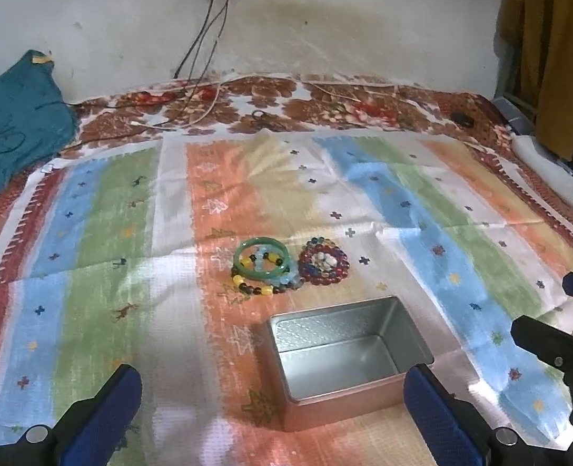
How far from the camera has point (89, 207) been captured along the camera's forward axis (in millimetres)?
510

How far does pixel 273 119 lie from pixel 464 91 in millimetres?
879

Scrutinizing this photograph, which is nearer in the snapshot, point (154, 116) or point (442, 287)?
point (442, 287)

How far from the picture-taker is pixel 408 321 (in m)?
0.297

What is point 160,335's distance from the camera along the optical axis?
0.325 meters

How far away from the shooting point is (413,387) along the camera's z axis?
9.7 cm

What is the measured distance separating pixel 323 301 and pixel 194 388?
0.193 meters

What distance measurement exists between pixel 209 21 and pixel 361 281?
3.102 ft

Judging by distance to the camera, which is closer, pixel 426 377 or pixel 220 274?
pixel 426 377

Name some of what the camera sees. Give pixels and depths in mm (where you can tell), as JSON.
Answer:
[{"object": "teal garment", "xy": [9, 126]}, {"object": "striped cloth", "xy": [109, 247], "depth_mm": 432}, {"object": "white roll", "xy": [552, 171]}, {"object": "empty open metal tin", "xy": [346, 360], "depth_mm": 321}]

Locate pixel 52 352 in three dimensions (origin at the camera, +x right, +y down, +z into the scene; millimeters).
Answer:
(-273, 129, 285)

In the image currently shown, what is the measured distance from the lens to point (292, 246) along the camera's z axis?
0.471 m

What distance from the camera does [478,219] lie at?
58.8cm

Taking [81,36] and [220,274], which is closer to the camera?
[220,274]

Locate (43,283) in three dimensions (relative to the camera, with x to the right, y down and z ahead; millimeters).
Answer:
(-341, 59, 359)

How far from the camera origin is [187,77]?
973 mm

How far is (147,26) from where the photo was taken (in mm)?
826

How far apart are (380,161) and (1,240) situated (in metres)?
0.821
